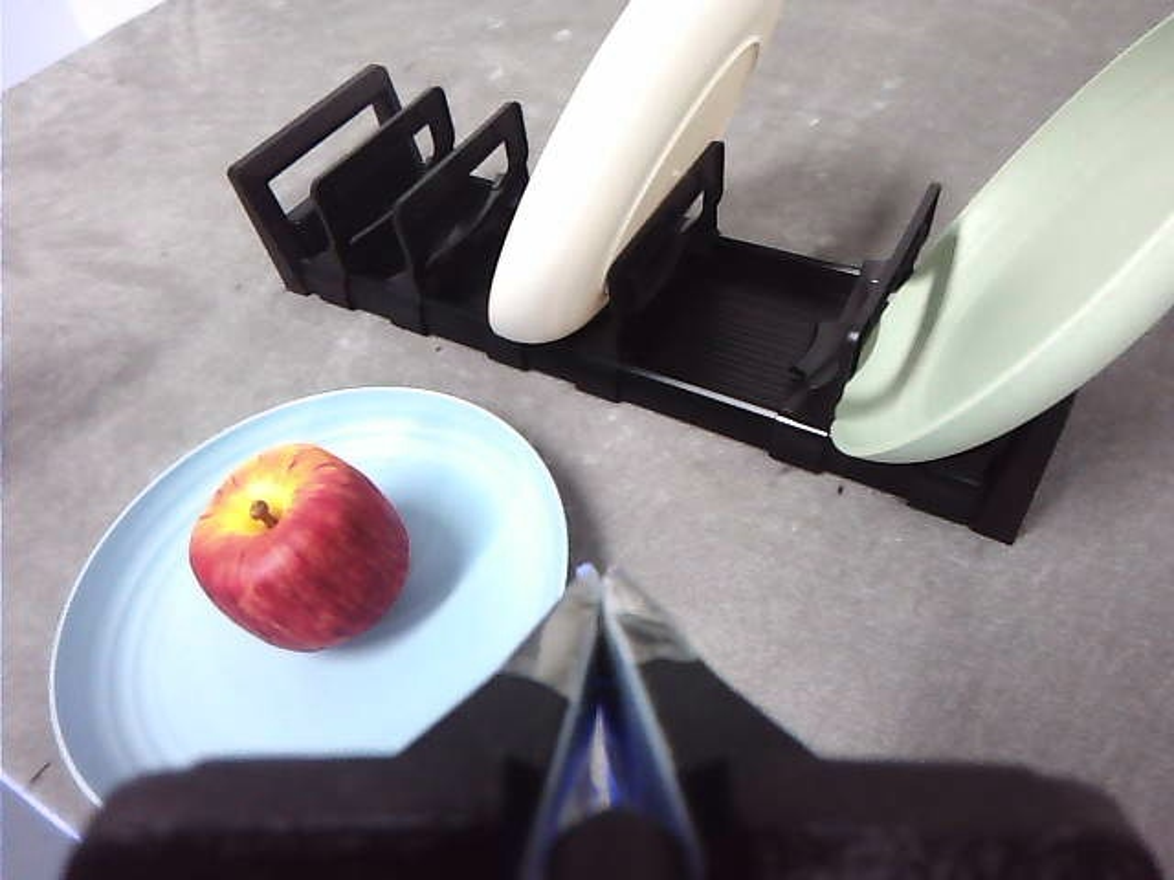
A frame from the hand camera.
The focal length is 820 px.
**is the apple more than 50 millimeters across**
yes

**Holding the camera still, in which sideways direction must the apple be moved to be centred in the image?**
right

